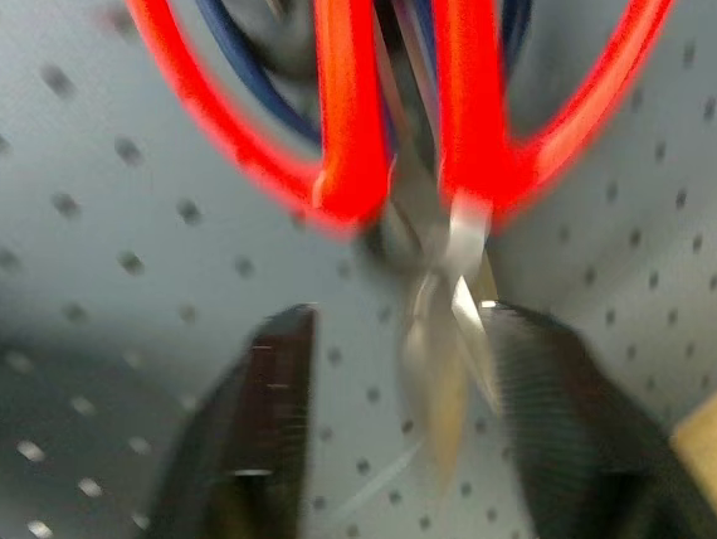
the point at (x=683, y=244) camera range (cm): 21.0
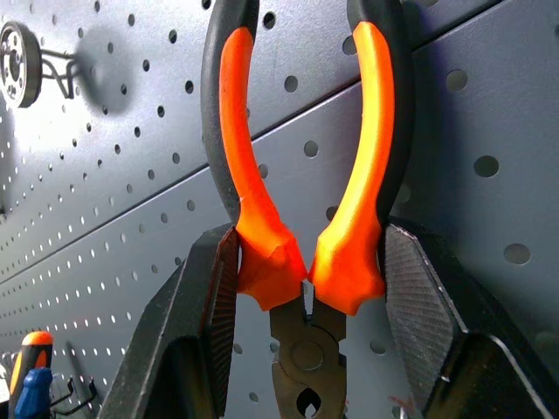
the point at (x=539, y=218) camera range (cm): 8.8
